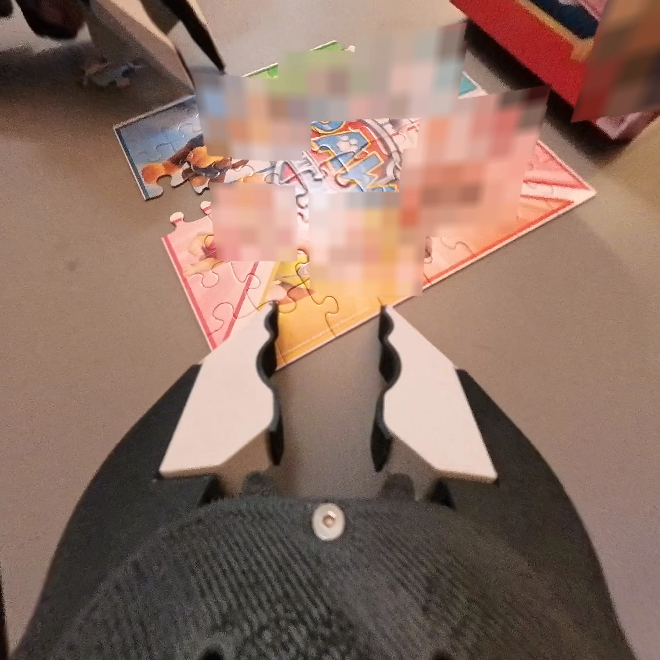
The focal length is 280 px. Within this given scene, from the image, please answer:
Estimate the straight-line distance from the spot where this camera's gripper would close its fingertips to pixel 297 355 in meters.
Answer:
0.034

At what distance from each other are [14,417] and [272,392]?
171 mm

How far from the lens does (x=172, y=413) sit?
7.4 centimetres

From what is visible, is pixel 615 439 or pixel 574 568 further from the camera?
pixel 615 439

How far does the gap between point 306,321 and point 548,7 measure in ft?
0.860

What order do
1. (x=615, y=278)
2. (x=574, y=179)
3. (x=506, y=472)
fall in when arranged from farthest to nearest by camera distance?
(x=574, y=179) → (x=615, y=278) → (x=506, y=472)

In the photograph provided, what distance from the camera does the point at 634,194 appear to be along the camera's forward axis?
182 millimetres

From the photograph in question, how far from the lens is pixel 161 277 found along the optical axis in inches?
6.82

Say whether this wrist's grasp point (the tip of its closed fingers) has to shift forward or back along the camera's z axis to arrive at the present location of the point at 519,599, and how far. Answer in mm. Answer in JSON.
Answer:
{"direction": "back", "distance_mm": 111}

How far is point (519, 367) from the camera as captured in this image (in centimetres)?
15.0

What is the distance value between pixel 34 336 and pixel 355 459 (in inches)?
7.82

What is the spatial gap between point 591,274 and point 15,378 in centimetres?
33.9

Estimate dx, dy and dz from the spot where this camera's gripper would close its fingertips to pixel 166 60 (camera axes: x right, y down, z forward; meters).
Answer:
(-0.115, -0.176, 0.043)

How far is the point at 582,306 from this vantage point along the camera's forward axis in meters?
0.159

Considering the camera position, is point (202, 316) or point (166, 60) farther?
point (166, 60)

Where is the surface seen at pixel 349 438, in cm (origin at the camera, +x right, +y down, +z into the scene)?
(1.0, 5.5, 14.1)

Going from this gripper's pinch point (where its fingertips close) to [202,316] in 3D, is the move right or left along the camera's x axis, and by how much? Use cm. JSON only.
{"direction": "left", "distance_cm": 7.6}

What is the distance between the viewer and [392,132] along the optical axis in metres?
0.205

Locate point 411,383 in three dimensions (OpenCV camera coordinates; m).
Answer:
(0.025, 0.016, 0.085)

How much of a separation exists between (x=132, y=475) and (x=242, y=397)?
1.14 inches

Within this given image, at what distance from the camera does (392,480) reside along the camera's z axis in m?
0.059

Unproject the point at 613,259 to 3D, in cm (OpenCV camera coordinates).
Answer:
(17.2, -4.3, 16.8)

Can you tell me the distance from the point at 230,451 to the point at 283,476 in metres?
0.084

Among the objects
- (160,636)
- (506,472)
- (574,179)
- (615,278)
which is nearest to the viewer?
(160,636)

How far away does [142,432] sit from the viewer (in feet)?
0.228

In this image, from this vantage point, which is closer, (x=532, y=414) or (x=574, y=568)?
(x=574, y=568)

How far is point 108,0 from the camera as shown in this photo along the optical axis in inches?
6.69
